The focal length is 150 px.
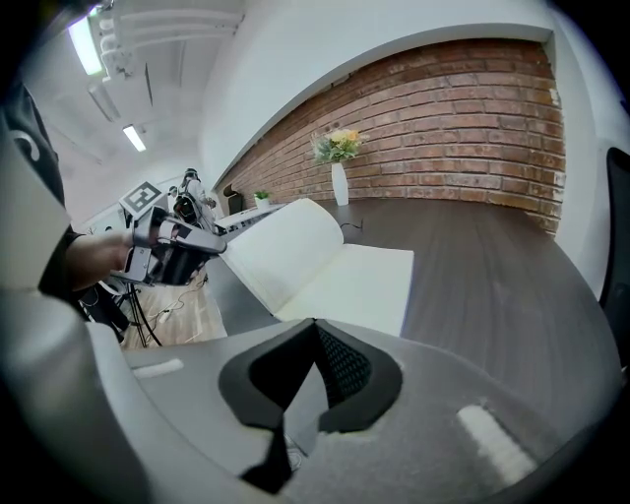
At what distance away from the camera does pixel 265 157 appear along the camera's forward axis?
128.3 centimetres

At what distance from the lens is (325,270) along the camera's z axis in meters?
0.258

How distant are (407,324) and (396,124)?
2.525 feet

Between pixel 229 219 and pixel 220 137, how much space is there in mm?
1393

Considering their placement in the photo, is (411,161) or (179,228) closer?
(179,228)

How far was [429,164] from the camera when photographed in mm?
482

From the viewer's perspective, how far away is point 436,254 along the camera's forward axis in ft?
0.718

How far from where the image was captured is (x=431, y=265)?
0.656 feet

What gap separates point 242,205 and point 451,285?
266.4 cm

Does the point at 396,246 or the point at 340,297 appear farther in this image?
the point at 396,246

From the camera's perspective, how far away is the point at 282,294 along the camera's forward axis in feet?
0.684

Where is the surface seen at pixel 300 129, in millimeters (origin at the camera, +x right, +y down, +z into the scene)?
(-102, -827, 854)

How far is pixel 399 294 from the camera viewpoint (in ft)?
0.555

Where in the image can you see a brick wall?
(443, 119)

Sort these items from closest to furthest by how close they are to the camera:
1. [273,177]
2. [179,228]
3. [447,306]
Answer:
[447,306], [179,228], [273,177]

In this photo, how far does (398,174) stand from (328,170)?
1.427 ft

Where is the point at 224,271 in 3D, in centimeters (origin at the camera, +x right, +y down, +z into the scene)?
(-22.8, 5.4, 33.9)

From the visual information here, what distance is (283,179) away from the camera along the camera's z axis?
1.226 metres
